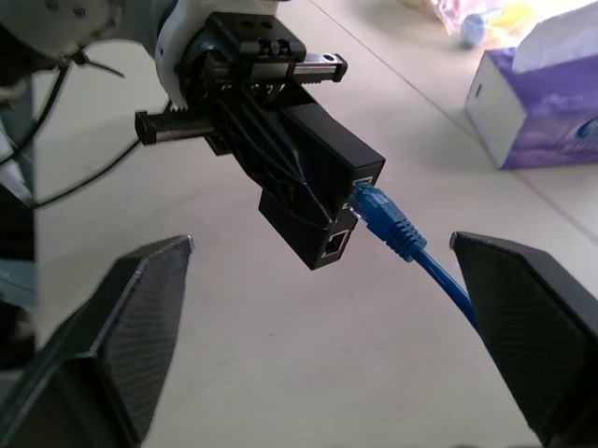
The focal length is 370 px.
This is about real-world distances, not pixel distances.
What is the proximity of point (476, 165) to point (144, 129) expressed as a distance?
306 millimetres

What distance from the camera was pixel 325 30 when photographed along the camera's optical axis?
51.0cm

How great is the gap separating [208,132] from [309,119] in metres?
0.048

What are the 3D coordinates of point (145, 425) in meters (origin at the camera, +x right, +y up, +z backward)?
(-0.028, -0.038, -0.069)

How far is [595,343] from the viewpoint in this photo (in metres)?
0.057

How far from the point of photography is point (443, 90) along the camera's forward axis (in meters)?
0.423

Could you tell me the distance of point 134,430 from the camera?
0.065 m

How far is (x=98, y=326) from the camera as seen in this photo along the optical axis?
0.060 metres

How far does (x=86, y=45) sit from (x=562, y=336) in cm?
23.6

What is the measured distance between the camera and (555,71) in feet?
1.040

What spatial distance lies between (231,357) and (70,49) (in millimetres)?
196

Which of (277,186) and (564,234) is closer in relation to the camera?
(277,186)

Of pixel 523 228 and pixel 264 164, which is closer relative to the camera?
pixel 264 164

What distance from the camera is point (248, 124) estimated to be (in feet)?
0.491

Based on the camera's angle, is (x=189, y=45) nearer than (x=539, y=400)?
No

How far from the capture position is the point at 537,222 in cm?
30.2

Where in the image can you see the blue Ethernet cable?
[397,230]

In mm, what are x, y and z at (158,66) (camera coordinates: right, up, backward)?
(-62, 72, -168)
